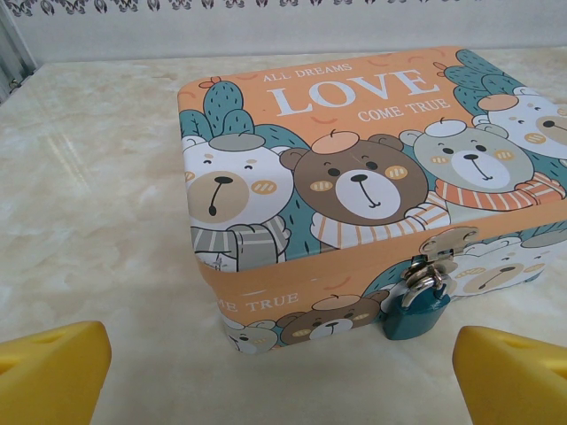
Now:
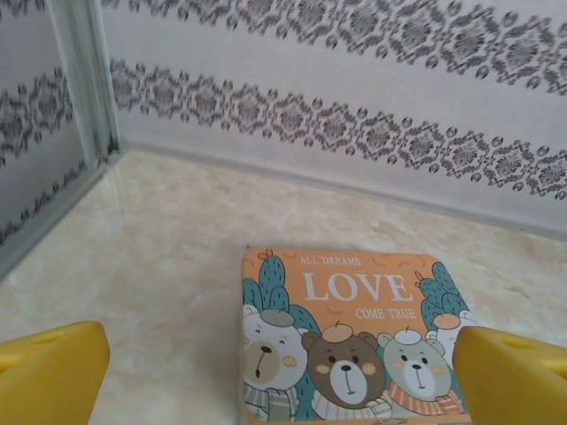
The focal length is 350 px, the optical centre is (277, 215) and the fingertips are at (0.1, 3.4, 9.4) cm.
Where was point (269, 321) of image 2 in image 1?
[225, 147]
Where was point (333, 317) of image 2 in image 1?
[325, 127]
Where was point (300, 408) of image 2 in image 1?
[293, 241]
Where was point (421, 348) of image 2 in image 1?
[470, 136]
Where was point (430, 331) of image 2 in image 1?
[477, 116]
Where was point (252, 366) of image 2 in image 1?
[203, 203]
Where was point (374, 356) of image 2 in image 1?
[400, 157]
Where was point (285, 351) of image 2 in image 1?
[256, 177]
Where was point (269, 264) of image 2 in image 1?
[218, 90]
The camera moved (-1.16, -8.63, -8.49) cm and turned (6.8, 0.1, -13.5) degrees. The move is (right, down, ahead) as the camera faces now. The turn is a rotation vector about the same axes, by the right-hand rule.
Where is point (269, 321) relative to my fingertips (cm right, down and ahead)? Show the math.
Match in image 1: (225, 147)
Lens distortion: small
Corrected for the turn = (225, 147) rotated by (-6.8, -0.1, 13.5) degrees = (237, 179)
Parallax in y = 179 − 321 = -142 px
Pixels from centre = 179 − 215 = -36 px
Depth = (focal length × move down − pixels from centre × move ahead) ÷ parallax = (350 × (-8.63) − (-36) × (-8.49)) ÷ (-142) = (-3020.5 − 305.64) ÷ (-142) = -3326.14 ÷ (-142) = 23.4 cm
Right of the camera = (x − centre x) × depth ÷ focal length = (269 − 277) × 23.4 ÷ 350 = -0.5 cm
Down from the camera = (y − centre y) × depth ÷ focal length = (321 − 215) × 23.4 ÷ 350 = 7.1 cm
Offset = (right, down, depth) − fingertips = (-0.5, 7.1, 23.4) − (0.1, 3.4, 9.4) = (-0.6, 3.7, 14.0) cm
Between the fingers? no
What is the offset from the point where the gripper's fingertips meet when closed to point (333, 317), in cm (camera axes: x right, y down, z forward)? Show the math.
Match in image 1: (325, 127)
Lens distortion: small
Corrected for the turn = (325, 127) rotated by (-6.8, -0.1, 13.5) degrees = (337, 183)
Parallax in y = 183 − 317 = -134 px
Pixels from centre = 183 − 215 = -32 px
Depth = (focal length × move down − pixels from centre × move ahead) ÷ parallax = (350 × (-8.63) − (-32) × (-8.49)) ÷ (-134) = (-3020.5 − 271.68) ÷ (-134) = -3292.18 ÷ (-134) = 24.6 cm
Right of the camera = (x − centre x) × depth ÷ focal length = (333 − 277) × 24.6 ÷ 350 = 3.9 cm
Down from the camera = (y − centre y) × depth ÷ focal length = (317 − 215) × 24.6 ÷ 350 = 7.2 cm
Offset = (right, down, depth) − fingertips = (3.9, 7.2, 24.6) − (0.1, 3.4, 9.4) = (3.8, 3.8, 15.2) cm
Between the fingers? no
